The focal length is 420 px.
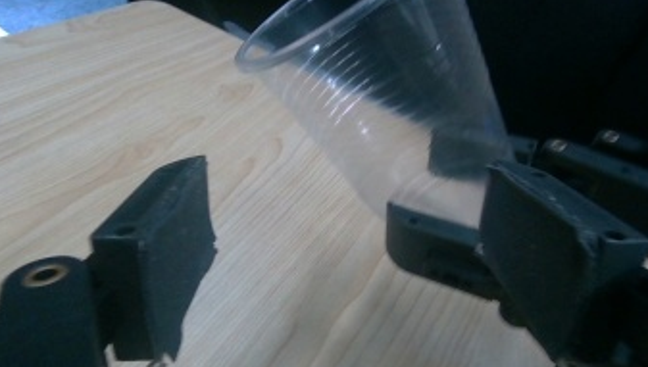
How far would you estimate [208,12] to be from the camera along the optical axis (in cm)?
132.5

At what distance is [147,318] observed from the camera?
0.07 metres

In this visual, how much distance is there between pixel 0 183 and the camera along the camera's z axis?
0.23 m

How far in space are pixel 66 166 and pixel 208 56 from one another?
0.18m

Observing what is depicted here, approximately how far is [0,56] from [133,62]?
9.9 cm

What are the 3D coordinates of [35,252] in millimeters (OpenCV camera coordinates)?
(-149, 36, 209)

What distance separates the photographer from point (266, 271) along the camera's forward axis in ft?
0.77

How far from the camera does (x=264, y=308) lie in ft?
0.71

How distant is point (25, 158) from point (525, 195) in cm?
28.2

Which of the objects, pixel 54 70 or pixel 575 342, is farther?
pixel 54 70

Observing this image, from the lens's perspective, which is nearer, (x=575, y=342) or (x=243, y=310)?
(x=575, y=342)

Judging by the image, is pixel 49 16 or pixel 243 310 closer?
pixel 243 310

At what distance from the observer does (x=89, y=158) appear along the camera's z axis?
10.35 inches

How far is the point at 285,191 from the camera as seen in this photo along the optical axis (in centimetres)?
28.2

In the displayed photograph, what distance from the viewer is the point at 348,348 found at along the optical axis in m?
0.21

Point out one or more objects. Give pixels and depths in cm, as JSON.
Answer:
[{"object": "cup", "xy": [381, 77], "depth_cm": 10.9}]

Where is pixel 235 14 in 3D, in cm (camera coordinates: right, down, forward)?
(-29.1, -55.7, 134.2)

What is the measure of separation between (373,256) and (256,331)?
8.7cm
